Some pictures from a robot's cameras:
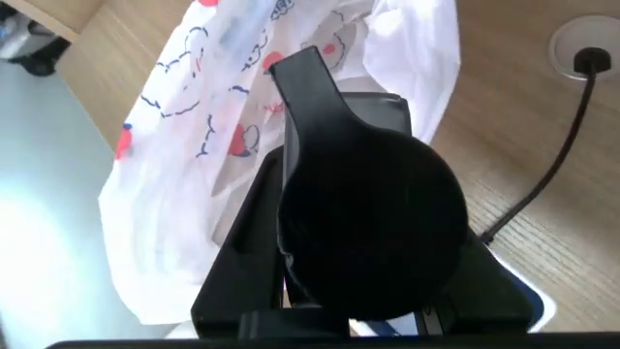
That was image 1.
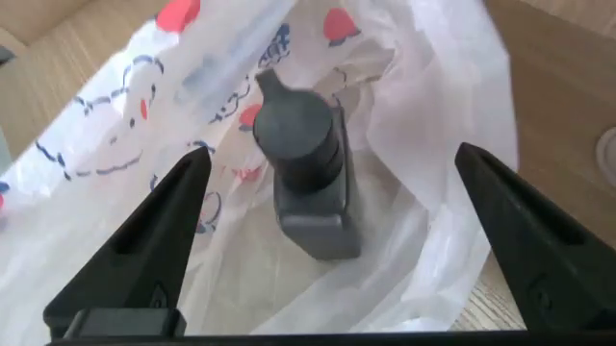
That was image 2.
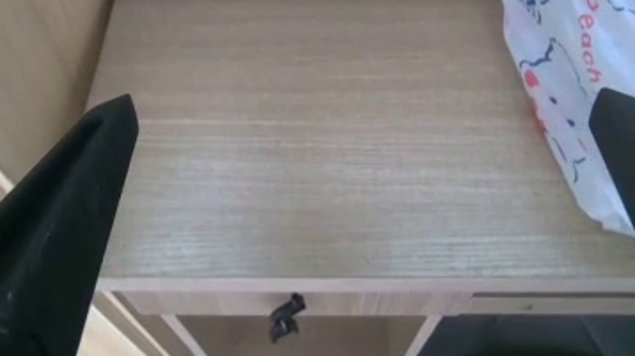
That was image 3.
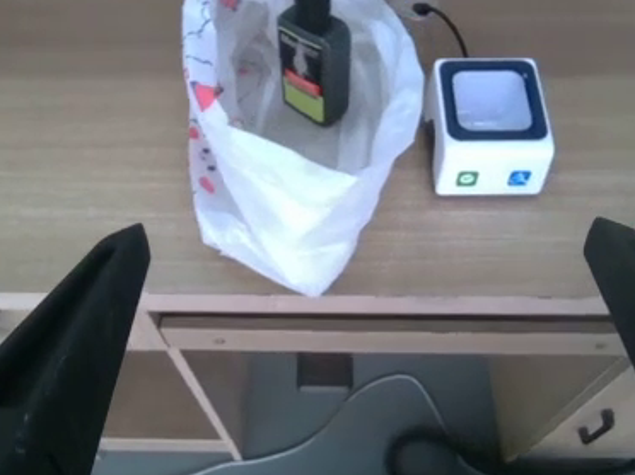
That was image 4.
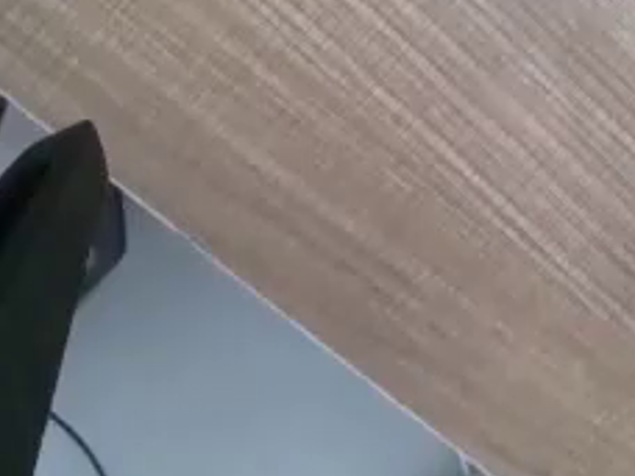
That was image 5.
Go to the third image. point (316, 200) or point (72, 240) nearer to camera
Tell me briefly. Point (72, 240) is the nearer one.
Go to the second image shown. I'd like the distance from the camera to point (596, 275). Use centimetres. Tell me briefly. Estimated at 7 cm.
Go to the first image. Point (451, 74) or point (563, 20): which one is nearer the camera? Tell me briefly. Point (451, 74) is in front.
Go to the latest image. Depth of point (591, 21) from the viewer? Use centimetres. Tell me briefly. It's 23 cm away.
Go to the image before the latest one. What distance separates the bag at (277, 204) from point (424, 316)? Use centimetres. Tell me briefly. Estimated: 21 cm.
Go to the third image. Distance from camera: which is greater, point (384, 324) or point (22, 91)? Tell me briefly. Looks like point (384, 324).
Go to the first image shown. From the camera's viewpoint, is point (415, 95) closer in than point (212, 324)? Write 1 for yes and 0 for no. 0
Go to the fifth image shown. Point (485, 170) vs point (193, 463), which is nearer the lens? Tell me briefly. Point (485, 170) is closer.
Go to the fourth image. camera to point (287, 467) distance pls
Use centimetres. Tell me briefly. Approximately 103 cm.
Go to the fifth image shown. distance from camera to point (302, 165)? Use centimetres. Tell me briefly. Roughly 24 cm from the viewpoint.
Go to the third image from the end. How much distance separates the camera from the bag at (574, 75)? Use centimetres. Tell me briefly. Roughly 41 cm from the viewpoint.
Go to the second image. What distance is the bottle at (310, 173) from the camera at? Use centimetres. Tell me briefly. About 13 cm from the camera.
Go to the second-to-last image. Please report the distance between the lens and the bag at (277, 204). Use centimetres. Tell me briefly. Its depth is about 37 cm.
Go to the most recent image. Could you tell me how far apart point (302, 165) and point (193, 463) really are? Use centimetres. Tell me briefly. approx 94 cm
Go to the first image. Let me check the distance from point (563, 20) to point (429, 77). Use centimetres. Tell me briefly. About 16 cm, straight-line.
